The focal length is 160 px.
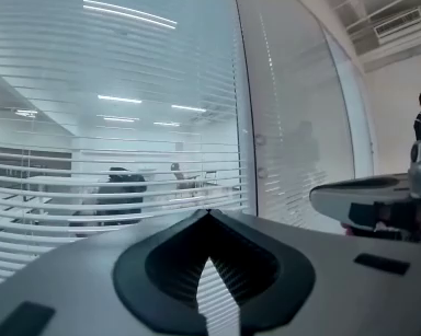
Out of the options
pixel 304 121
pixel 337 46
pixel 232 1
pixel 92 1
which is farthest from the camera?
pixel 337 46

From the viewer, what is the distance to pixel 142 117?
0.309m

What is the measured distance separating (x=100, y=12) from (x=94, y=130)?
0.284 metres

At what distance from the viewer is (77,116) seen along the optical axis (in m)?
0.244

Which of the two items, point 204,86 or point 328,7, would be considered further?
point 328,7

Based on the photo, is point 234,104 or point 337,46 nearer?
point 234,104

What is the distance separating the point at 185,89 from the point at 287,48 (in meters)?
0.607

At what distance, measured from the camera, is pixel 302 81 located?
648mm

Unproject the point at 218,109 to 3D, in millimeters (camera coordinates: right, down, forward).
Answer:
(22, -151, 404)

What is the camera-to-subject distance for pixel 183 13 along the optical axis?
33.3 cm

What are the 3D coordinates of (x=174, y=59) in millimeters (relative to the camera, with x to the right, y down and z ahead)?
(-86, -256, 334)

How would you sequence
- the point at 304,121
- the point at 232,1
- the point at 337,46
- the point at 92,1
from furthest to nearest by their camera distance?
the point at 337,46, the point at 304,121, the point at 232,1, the point at 92,1

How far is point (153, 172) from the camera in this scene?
0.327m

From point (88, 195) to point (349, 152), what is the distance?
1.395 metres

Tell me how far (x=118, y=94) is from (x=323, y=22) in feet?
6.383

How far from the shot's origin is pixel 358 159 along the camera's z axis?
44.26 inches

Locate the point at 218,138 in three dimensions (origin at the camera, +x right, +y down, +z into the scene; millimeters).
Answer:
(21, -73, 408)

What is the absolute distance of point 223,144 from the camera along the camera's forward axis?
0.415 metres

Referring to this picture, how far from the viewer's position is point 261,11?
51.1 cm

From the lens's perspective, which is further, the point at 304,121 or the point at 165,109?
the point at 304,121

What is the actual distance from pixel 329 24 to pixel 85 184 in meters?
2.337

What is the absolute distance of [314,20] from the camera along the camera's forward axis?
0.893 meters

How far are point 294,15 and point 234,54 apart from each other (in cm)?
77.8
